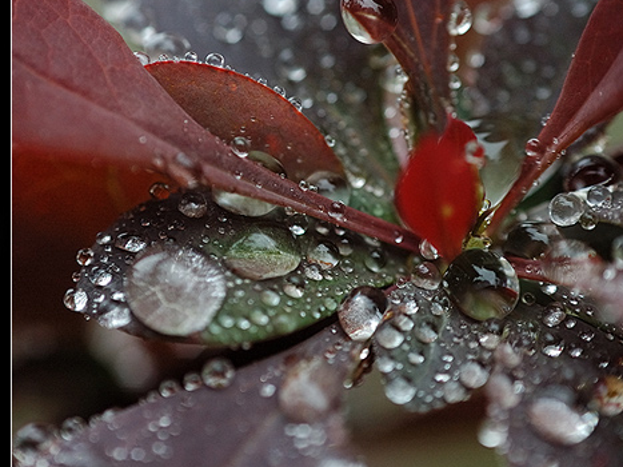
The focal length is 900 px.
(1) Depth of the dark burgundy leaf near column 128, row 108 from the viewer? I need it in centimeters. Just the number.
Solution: 3.6
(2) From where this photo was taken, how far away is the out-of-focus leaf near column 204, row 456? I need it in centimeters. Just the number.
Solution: 3.6
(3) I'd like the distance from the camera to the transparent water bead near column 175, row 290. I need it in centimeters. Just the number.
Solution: 3.7
